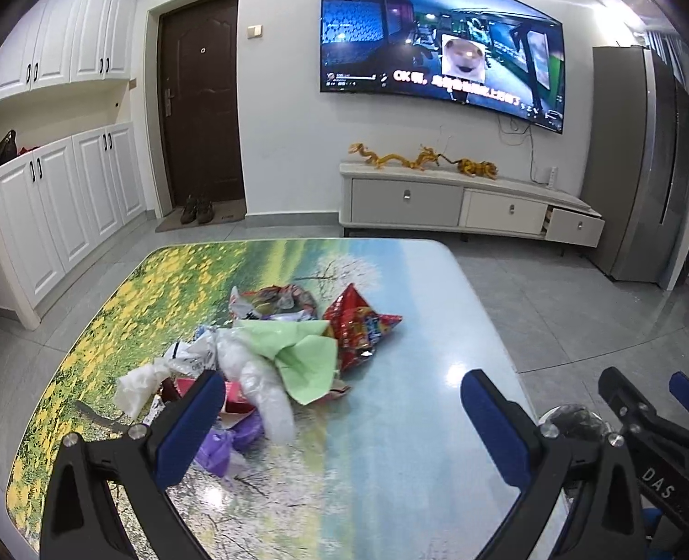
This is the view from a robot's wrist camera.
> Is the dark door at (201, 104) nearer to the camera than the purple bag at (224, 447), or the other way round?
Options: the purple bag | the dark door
the purple bag
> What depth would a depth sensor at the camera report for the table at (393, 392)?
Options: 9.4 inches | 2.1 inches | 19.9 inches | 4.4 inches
9.4 inches
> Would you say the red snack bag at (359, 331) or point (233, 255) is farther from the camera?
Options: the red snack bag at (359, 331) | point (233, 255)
point (233, 255)
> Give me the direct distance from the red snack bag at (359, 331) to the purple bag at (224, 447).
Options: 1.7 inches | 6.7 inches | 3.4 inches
6.7 inches
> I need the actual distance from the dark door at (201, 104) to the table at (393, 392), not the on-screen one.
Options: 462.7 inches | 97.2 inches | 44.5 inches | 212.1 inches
97.2 inches
